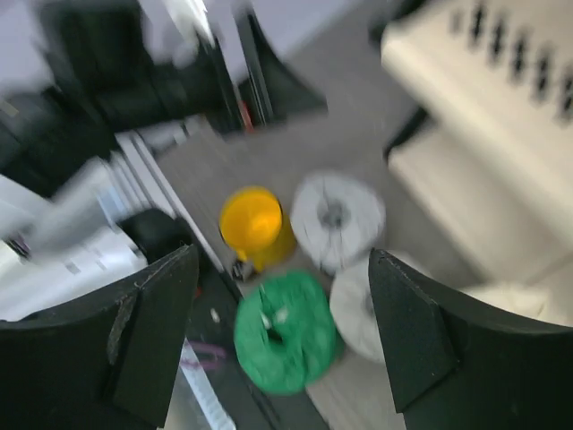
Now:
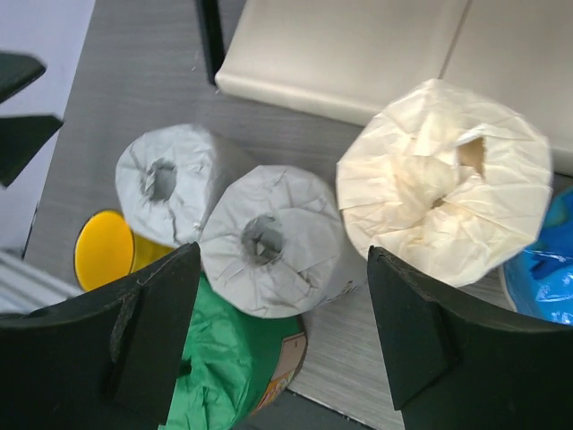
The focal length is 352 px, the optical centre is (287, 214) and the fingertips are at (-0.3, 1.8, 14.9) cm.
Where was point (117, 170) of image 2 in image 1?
[307, 185]
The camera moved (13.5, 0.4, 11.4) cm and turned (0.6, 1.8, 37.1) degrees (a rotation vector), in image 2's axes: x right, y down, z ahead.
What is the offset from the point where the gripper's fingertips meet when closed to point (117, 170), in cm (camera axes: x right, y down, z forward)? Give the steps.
Same point in image 1: (307, 185)
Lens distortion: small
Corrected for the turn = (307, 185) rotated by (-0.6, -1.8, -37.1) degrees = (276, 186)
Disparity in x = 276 - 117 = 159 px
Pixels from centre = 276 - 287 = -11 px
Depth = (focal length * move right - pixels from centre * move ahead) / disparity = (352 * 13.5 - (-11) * 11.4) / 159 = (4752 - (-125.4)) / 159 = 4877.4 / 159 = 30.7 cm
Right of the camera ≈ -15.0 cm
Down from the camera ≈ -3.9 cm
Offset = (right, down, depth) - fingertips = (-15.0, -3.9, 30.7) - (-0.3, 1.8, 14.9) = (-14.7, -5.7, 15.8) cm
Between the fingers? no
